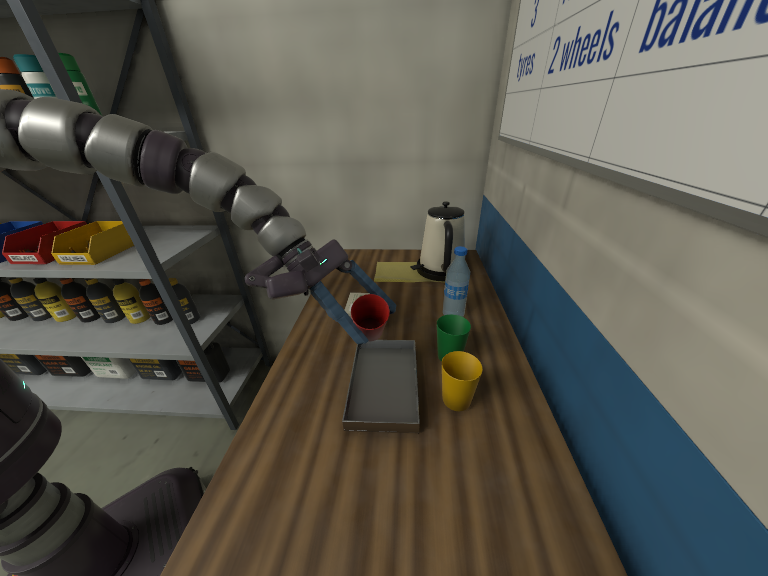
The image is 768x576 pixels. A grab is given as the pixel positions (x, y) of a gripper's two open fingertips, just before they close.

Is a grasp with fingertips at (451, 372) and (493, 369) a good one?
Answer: No

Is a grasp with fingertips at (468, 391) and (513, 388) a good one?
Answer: No

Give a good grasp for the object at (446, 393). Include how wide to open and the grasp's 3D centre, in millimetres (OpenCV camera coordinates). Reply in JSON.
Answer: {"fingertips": [[437, 384], [482, 391]], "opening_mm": 81, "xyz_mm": [139, 184, 531]}

